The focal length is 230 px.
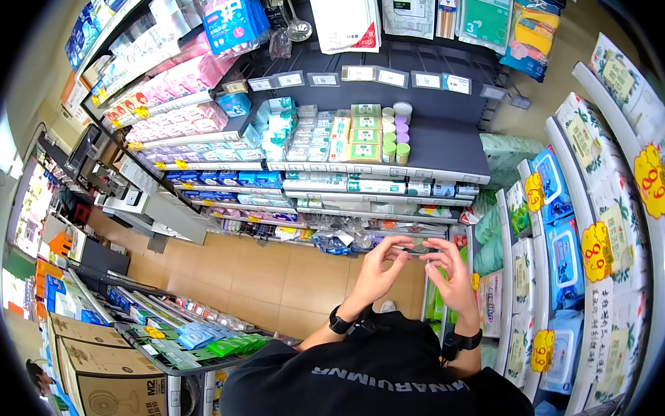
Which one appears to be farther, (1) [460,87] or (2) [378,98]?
(2) [378,98]

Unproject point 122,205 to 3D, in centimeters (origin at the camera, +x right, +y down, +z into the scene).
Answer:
(-180.7, -3.2, 133.5)

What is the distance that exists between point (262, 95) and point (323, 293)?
4.818 feet

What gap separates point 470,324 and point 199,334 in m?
0.922

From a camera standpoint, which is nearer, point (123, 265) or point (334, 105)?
point (334, 105)

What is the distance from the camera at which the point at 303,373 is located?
0.897ft

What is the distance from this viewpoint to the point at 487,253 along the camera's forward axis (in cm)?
72.5

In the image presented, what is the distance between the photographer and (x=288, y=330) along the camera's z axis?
59.07 inches

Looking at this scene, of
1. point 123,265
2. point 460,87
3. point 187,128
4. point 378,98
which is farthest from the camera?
point 123,265

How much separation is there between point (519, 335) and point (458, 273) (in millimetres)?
360

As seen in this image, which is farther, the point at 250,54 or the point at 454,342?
the point at 250,54

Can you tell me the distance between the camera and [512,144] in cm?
71.8

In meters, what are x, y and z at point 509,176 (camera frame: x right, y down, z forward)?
(0.841, -0.153, 0.841)

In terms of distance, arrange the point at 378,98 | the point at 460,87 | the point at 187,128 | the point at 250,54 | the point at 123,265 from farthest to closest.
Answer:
1. the point at 123,265
2. the point at 378,98
3. the point at 187,128
4. the point at 250,54
5. the point at 460,87

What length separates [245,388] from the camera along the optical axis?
0.201 m

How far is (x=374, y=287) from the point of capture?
1.288 feet

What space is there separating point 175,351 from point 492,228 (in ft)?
4.091

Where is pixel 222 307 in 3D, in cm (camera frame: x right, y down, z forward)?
(-89.9, 80.6, 158.5)

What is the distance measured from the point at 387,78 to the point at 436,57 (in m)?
0.283

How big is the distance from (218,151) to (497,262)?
119.5cm

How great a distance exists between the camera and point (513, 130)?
72.1 cm

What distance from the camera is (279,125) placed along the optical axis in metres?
0.846

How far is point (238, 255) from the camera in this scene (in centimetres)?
183.2
